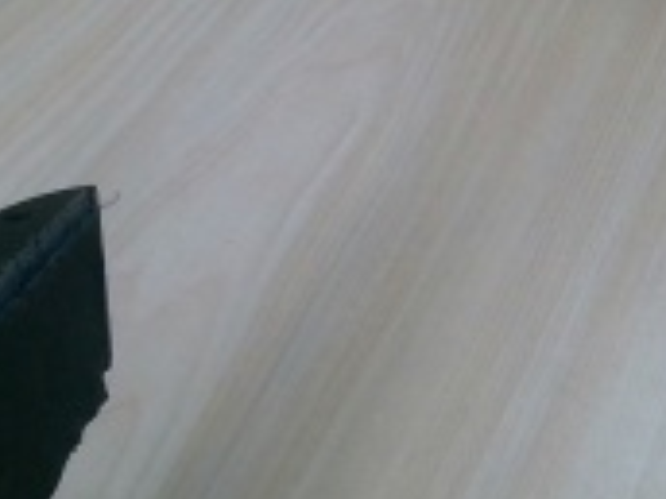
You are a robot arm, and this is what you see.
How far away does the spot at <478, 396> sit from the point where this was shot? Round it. 24 cm.
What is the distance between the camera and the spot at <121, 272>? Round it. 25 cm.
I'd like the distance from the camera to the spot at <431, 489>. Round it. 23 cm.
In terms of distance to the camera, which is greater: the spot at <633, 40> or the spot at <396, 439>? The spot at <633, 40>.
